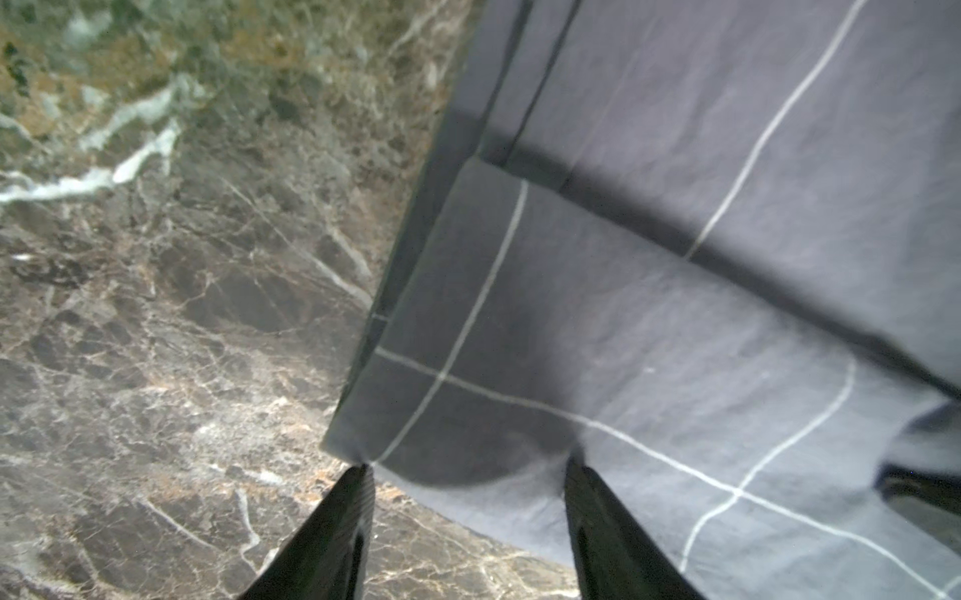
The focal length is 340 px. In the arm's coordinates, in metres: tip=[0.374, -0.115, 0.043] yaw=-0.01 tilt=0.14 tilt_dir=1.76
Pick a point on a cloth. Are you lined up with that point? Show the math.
Cloth: pixel (782, 163)
Where the gripper would land: (477, 415)
Offset right in the picture ≈ 0.068 m
Offset up in the picture ≈ 0.080 m
Picture right, in the arm's axes = (cos(yaw), sin(yaw)) = (cos(-0.01), sin(-0.01)) = (1.000, -0.010)
Picture up, in the arm's axes = (-sin(yaw), cos(yaw)) = (0.010, 1.000)
Move = offset right × picture right + offset up × picture up = 0.068 × (1.000, -0.010) + 0.080 × (0.010, 1.000) = (0.069, 0.079) m
Target = tip + move = (0.374, -0.115) + (0.069, 0.079) = (0.443, -0.036) m
Distance to move = √(0.069² + 0.079²) = 0.105 m
Lined up (within 0.02 m)? 0.105 ≥ 0.02, so no
